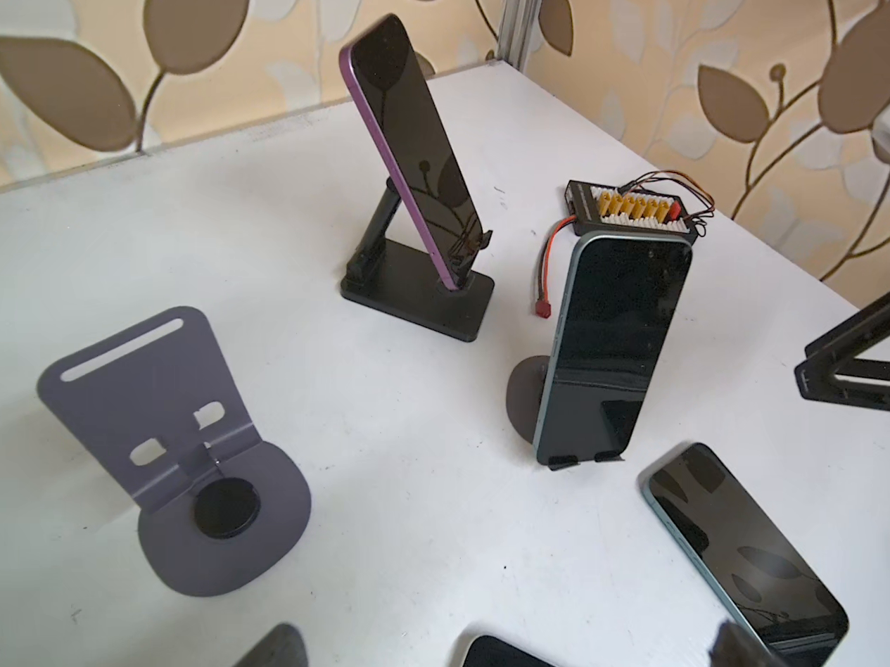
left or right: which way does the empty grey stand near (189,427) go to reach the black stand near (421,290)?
right

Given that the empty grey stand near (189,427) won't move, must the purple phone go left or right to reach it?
left

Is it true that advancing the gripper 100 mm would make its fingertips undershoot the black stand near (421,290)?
yes

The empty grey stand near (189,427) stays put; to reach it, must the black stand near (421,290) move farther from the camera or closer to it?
closer

